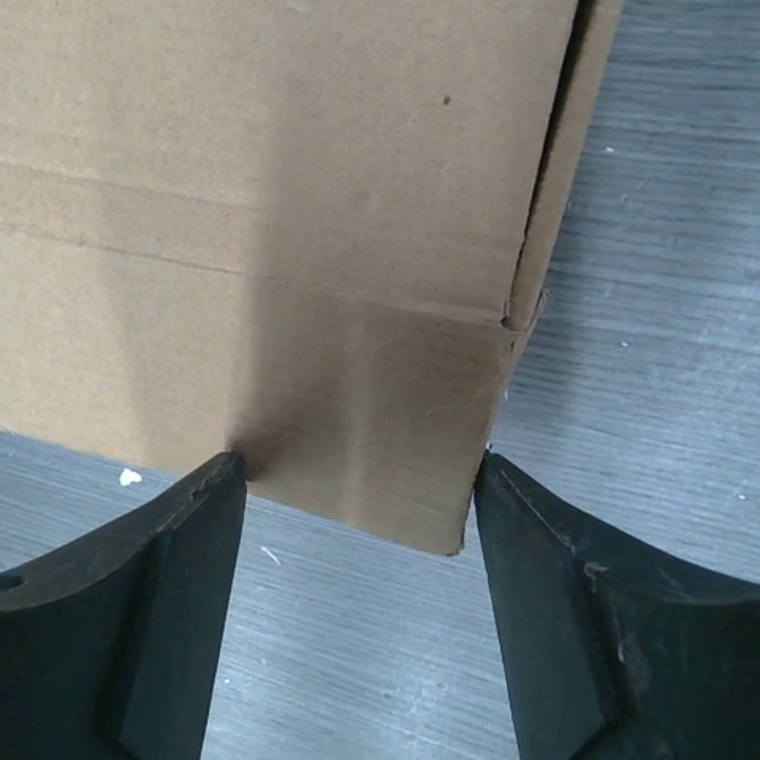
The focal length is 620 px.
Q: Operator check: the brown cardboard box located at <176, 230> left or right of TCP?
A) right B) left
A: B
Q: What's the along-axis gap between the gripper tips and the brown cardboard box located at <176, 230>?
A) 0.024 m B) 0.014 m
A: A
